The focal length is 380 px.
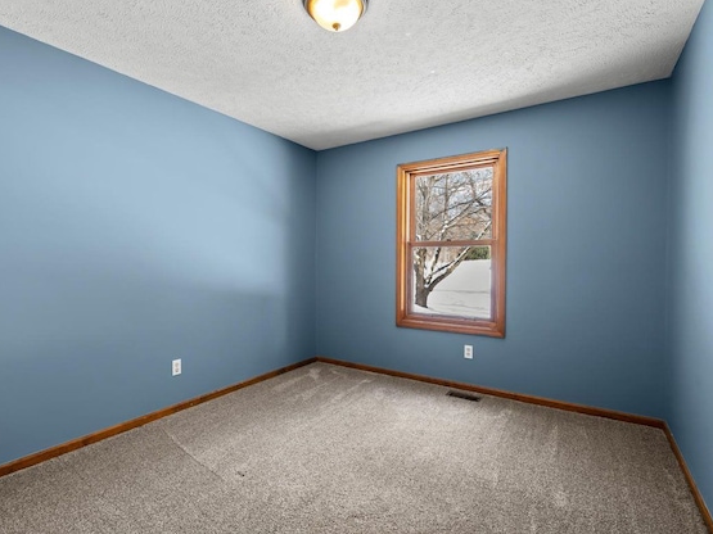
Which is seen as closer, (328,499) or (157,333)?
(328,499)

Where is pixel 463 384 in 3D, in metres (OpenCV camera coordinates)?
(0.95, 1.06, 3.50)

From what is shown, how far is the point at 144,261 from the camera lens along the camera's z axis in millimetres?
2664

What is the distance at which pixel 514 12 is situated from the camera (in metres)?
2.00

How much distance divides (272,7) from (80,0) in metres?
0.94

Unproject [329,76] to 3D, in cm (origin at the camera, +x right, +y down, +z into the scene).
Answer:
(-19, -131, 262)

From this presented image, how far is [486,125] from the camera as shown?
11.1 feet

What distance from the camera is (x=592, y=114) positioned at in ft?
9.76

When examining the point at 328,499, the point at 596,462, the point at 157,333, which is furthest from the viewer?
the point at 157,333

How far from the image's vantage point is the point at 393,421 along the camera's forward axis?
279 centimetres

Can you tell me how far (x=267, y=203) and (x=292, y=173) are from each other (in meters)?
0.52

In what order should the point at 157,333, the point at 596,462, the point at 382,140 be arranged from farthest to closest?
the point at 382,140
the point at 157,333
the point at 596,462

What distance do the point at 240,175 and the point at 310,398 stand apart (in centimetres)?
208

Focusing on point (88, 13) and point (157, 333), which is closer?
point (88, 13)

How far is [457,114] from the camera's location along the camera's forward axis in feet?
11.0

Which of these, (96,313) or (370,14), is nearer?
(370,14)

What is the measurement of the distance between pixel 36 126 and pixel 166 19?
985 mm

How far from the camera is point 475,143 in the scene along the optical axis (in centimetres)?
344

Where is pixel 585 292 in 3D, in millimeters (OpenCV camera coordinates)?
(1729, 190, 3008)

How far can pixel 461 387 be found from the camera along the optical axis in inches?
138

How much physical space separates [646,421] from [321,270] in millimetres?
3068

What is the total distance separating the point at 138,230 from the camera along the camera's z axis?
2.62 m

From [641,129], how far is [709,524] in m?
2.40
